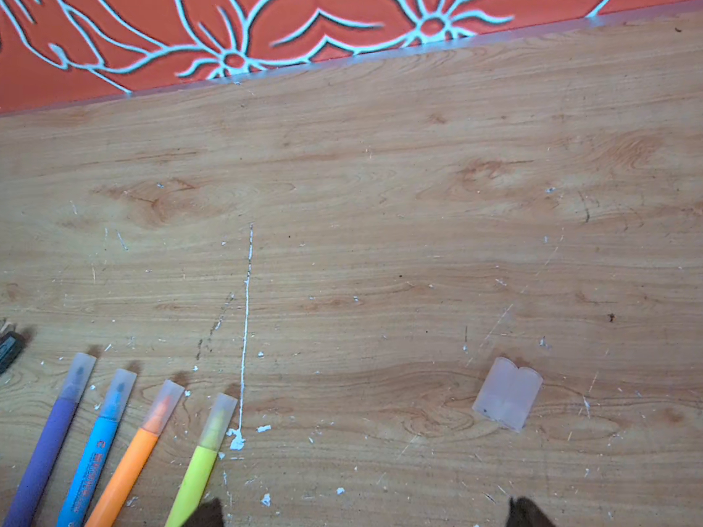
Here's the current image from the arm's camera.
If the camera had to dodge the translucent pen cap at <84, 361>, which way should it dodge, right or left? Right.
With the camera's leftward direction counted as positive, is the sideways correction the gripper needs to line up with the translucent pen cap at <84, 361> positive or negative? Positive.
